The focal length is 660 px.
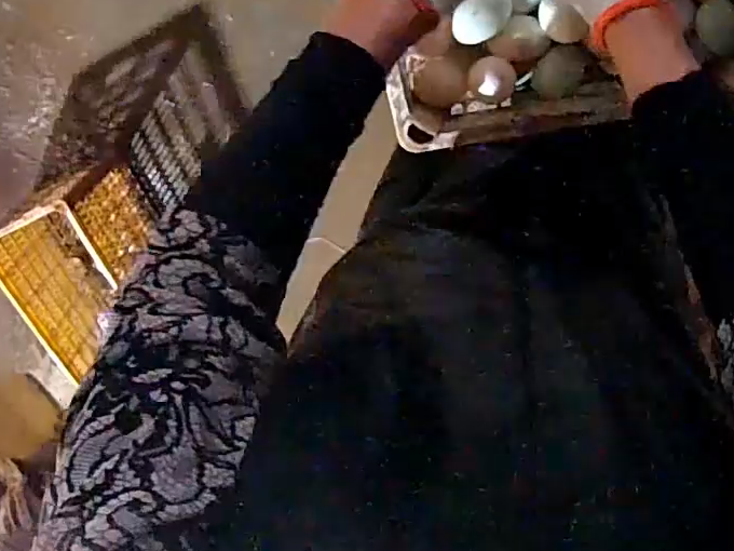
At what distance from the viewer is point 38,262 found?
1356mm

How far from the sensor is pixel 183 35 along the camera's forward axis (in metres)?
1.173

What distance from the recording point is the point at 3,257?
129.9 centimetres

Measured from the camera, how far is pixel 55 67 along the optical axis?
1242mm

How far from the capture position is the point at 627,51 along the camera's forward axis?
34.1cm

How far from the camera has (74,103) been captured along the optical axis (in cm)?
129.5
